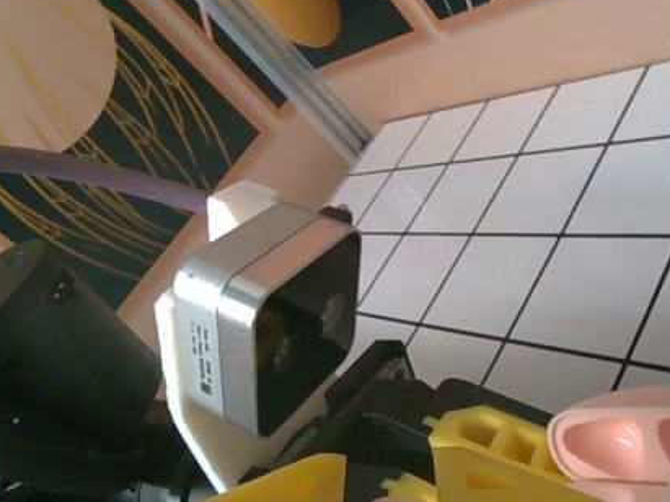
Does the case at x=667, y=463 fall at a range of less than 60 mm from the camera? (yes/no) No.
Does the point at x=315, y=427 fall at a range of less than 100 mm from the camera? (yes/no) No.
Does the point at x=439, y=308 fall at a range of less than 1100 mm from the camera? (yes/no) Yes.
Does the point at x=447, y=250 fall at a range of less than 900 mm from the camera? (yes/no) Yes.
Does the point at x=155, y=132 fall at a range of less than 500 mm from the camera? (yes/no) No.
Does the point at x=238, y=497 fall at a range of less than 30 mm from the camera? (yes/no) No.
